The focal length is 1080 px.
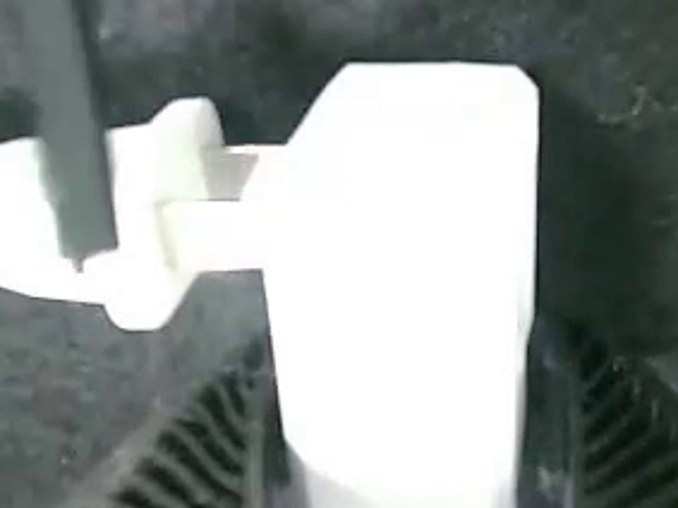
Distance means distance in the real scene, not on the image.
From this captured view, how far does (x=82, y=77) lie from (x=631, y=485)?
62 millimetres

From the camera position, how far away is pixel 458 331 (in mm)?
98

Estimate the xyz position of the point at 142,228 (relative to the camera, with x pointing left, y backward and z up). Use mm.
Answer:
(20, -114, 3)

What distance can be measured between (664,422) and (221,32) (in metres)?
0.059

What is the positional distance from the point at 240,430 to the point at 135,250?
2.1cm

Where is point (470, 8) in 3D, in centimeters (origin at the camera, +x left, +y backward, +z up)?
(-1.3, -10.4, 2.4)

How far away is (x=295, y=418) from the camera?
108 millimetres

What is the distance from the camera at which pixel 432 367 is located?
101mm

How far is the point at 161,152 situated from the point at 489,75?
0.033 metres

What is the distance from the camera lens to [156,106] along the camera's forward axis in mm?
116

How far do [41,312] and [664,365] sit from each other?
0.240 ft

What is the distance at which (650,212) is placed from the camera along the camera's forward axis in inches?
4.45

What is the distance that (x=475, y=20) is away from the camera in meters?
0.105

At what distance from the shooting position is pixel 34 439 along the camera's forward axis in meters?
0.144

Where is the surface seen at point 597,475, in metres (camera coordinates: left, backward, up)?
(-0.024, -0.101, -0.021)

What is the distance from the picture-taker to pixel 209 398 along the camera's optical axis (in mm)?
115

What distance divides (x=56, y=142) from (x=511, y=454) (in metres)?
0.053

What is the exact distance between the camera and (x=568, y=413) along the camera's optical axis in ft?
0.355
